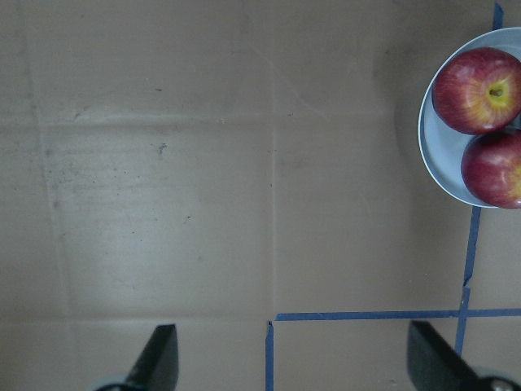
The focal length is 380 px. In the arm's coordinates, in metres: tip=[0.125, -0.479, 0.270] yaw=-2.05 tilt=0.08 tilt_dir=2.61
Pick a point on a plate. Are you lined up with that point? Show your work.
Plate: pixel (442, 144)
Going straight down, the gripper lands at: (274, 205)
Error right in the picture: about 0.182 m
Error up in the picture: about 0.066 m
Picture right, in the arm's axes = (cos(yaw), sin(yaw)) = (cos(-2.05), sin(-2.05)) = (-0.461, -0.887)
Picture up, in the arm's axes = (-sin(yaw), cos(yaw)) = (0.887, -0.461)
Move = error right * picture right + error up * picture up = 0.182 * (-0.461, -0.887) + 0.066 * (0.887, -0.461) = (-0.025, -0.192) m
Target = tip + move = (0.125, -0.479) + (-0.025, -0.192) = (0.100, -0.671) m
Distance to move = sqrt((-0.025)^2 + (-0.192)^2) = 0.194 m
Lined up (within 0.02 m)? 0.194 >= 0.02, so no
